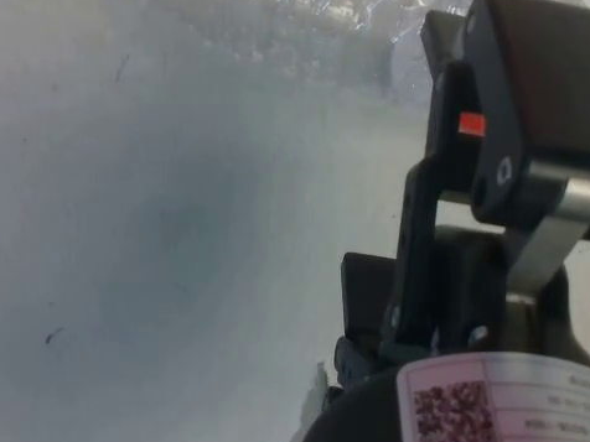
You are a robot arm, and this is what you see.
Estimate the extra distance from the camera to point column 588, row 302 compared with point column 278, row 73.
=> ~4.6in
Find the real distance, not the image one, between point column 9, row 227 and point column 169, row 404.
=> ~6.3in
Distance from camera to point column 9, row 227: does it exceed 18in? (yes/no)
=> no
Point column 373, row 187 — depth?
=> ~14.6in
